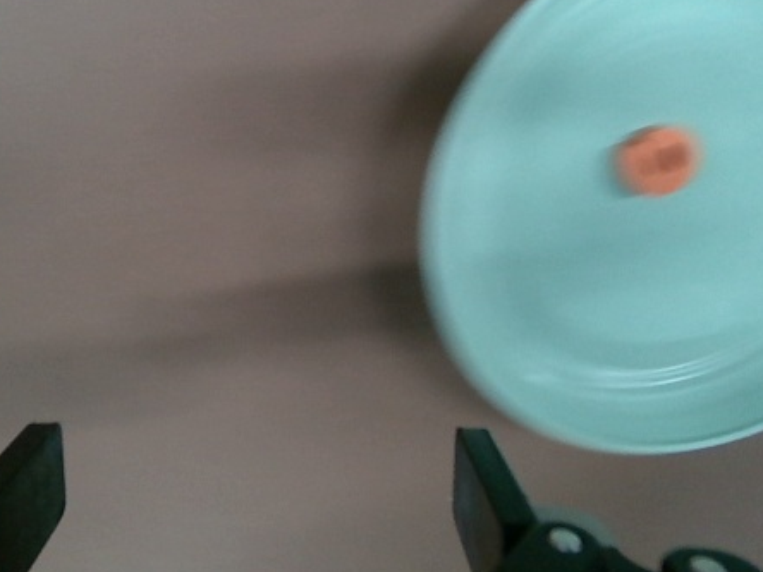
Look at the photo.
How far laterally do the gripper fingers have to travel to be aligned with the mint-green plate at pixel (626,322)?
13.7 centimeters to the right
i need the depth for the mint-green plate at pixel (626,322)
26.1 centimeters
